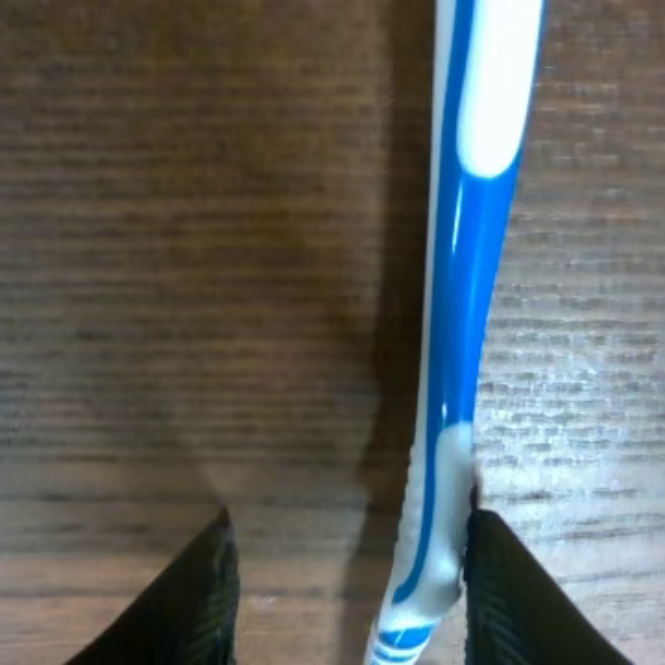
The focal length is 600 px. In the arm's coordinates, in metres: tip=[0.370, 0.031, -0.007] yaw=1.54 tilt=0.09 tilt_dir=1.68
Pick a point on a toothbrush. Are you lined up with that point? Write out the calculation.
Toothbrush: pixel (488, 28)
Where the gripper would land: (325, 535)
Error right in the picture: about 0.016 m
Error up in the picture: about 0.074 m
Picture right, in the arm's axes = (cos(yaw), sin(yaw)) = (cos(1.54), sin(1.54)) = (0.031, 1.000)
Picture up, in the arm's axes = (-sin(yaw), cos(yaw)) = (-1.000, 0.031)
Move = error right * picture right + error up * picture up = 0.016 * (0.031, 1.000) + 0.074 * (-1.000, 0.031) = (-0.074, 0.018) m
Target = tip + move = (0.370, 0.031) + (-0.074, 0.018) = (0.296, 0.049) m
Distance to move = sqrt((-0.074)^2 + 0.018^2) = 0.076 m
Lined up (within 0.02 m)? 0.076 >= 0.02, so no
